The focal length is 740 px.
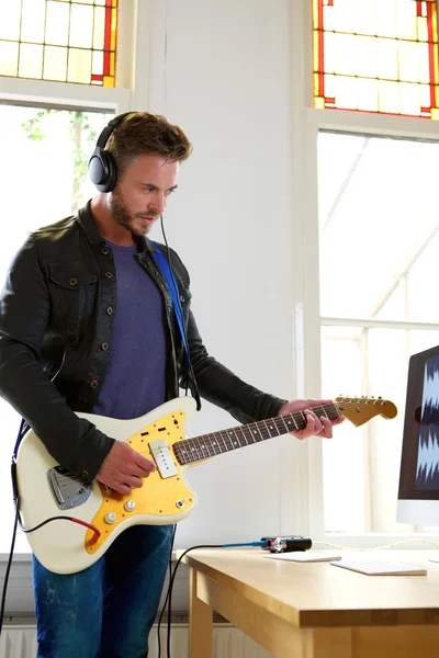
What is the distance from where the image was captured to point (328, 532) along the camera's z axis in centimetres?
236

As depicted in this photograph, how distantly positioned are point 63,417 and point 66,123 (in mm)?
1304

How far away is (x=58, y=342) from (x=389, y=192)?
1.49 metres

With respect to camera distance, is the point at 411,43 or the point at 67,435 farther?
the point at 411,43

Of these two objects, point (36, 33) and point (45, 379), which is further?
point (36, 33)

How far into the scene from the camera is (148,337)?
171 centimetres

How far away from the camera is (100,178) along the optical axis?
1724mm

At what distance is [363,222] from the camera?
2627 millimetres

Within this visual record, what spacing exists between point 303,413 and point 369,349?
0.80 m

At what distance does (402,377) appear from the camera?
8.33ft

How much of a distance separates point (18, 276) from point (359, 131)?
148 centimetres

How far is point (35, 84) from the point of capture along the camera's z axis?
2.38 metres

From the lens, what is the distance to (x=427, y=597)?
40.4 inches

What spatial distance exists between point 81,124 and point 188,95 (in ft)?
1.19

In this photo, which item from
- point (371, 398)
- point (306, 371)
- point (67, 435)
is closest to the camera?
point (67, 435)

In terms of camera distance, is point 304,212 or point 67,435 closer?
point 67,435

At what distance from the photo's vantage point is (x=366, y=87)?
8.77ft

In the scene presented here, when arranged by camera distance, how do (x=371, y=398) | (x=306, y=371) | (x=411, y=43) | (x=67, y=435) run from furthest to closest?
(x=411, y=43) → (x=306, y=371) → (x=371, y=398) → (x=67, y=435)

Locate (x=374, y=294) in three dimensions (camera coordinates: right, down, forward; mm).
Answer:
(534, -119, 2557)

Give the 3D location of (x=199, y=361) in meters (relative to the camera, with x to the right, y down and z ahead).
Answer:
(-0.05, 0.08, 1.91)

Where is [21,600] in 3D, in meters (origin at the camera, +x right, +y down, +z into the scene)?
(-0.54, 0.74, 2.02)

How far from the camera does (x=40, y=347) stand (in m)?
1.60

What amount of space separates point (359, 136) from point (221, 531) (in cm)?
145
